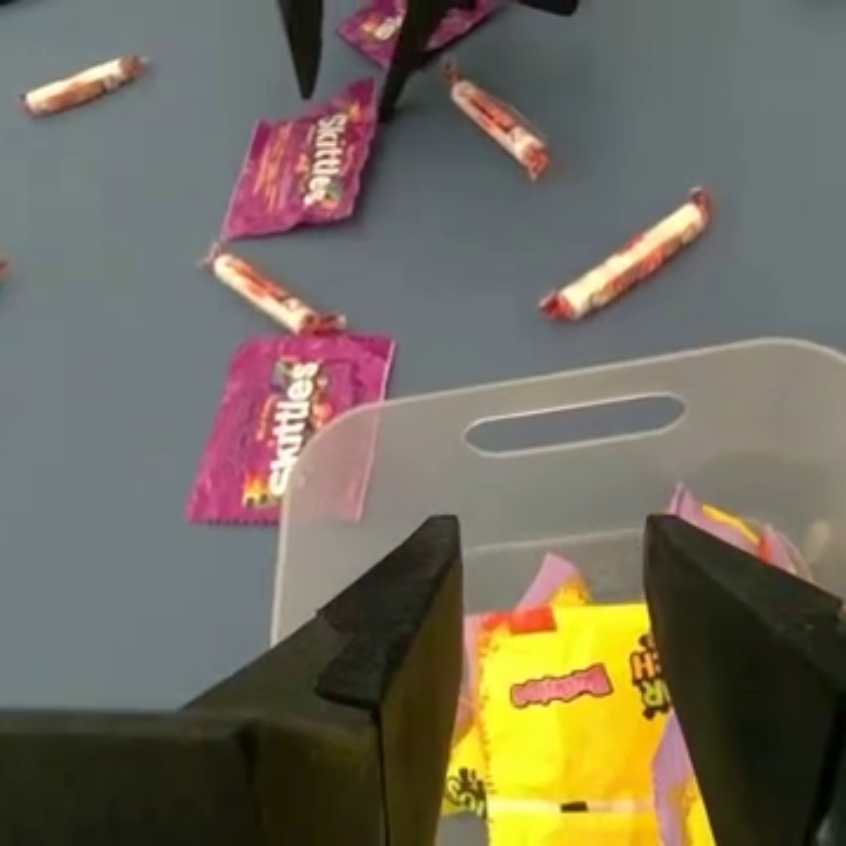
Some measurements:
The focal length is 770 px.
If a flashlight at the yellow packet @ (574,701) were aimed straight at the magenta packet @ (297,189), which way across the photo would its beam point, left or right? left
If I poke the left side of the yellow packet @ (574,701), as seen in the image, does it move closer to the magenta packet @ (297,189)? no
